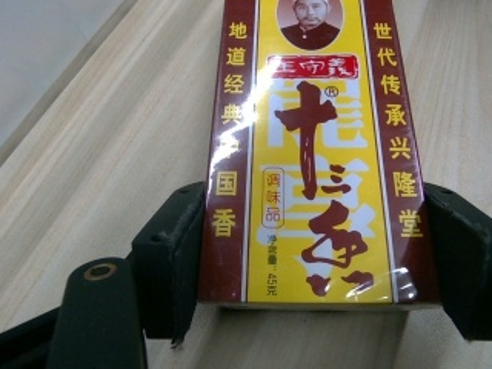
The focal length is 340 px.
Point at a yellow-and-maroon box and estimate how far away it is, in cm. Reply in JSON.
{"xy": [319, 240], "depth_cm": 7.5}
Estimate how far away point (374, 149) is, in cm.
8.3
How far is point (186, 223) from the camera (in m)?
0.069
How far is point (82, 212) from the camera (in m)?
0.111
